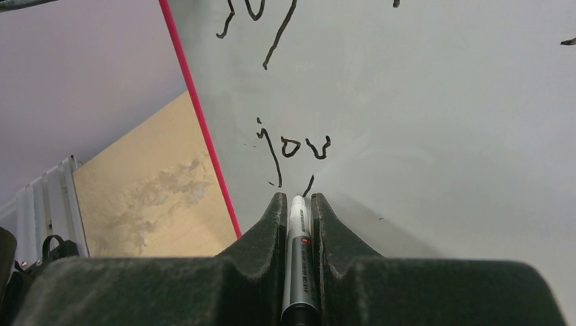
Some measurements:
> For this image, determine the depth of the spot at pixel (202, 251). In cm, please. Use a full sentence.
From the lens, the spot at pixel (202, 251) is about 34.5 cm away.
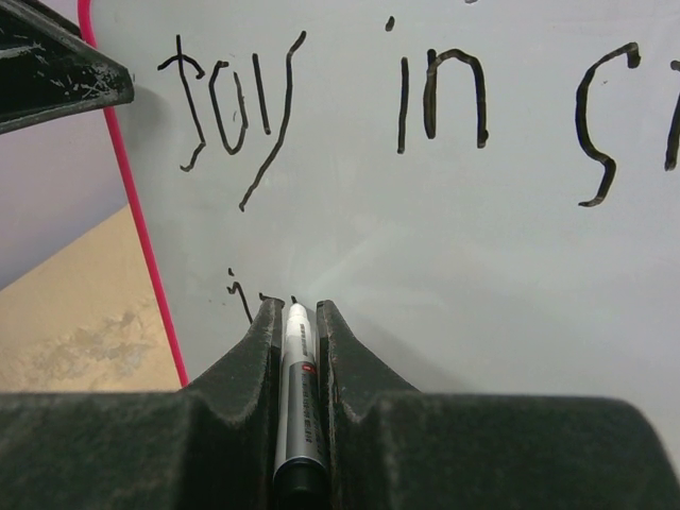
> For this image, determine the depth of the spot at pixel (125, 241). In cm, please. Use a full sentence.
From the lens, the spot at pixel (125, 241) is about 51.3 cm away.
